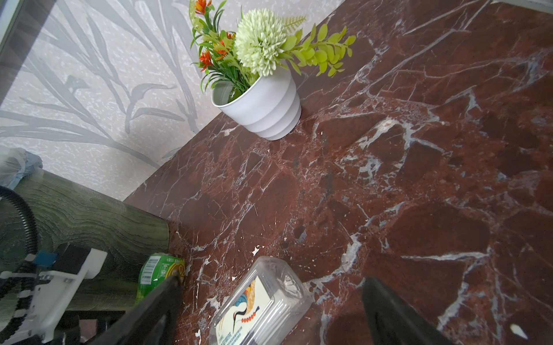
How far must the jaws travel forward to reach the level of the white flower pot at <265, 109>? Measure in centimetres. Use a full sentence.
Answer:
Depth-wise, along the approach, the white flower pot at <265, 109> lies in front of the fingers by 23.3cm.
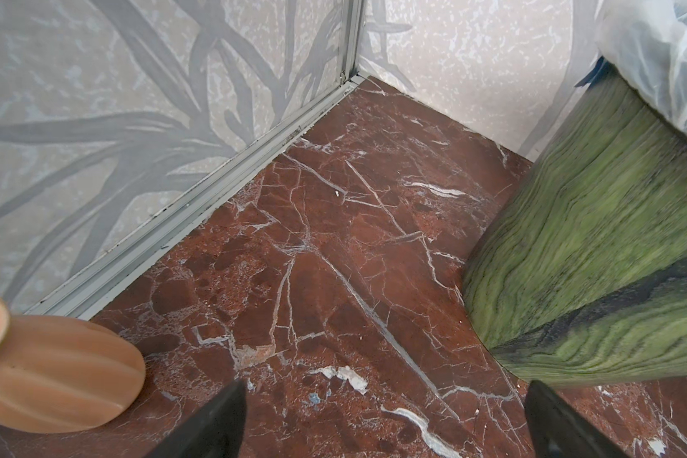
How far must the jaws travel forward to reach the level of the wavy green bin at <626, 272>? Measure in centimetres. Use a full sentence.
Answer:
Depth-wise, along the approach, the wavy green bin at <626, 272> lies in front of the fingers by 7.9cm.
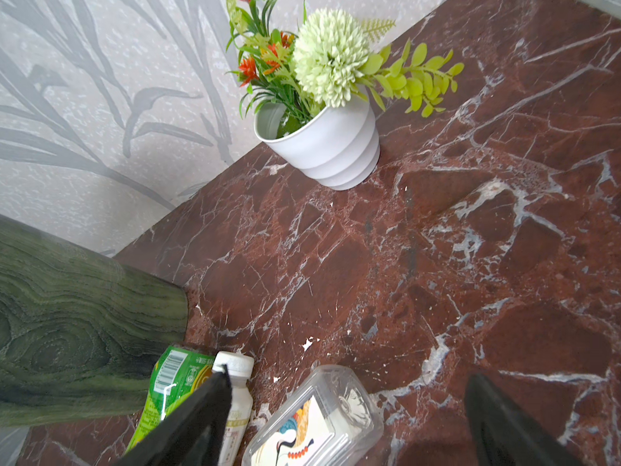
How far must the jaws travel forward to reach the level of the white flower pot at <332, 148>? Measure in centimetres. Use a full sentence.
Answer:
Depth-wise, along the approach, the white flower pot at <332, 148> lies in front of the fingers by 21.8cm.
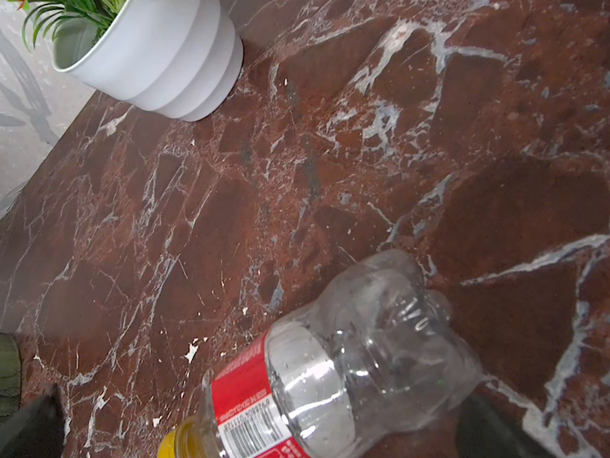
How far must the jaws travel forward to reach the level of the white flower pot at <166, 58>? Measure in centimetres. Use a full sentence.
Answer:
Depth-wise, along the approach, the white flower pot at <166, 58> lies in front of the fingers by 24.0cm.
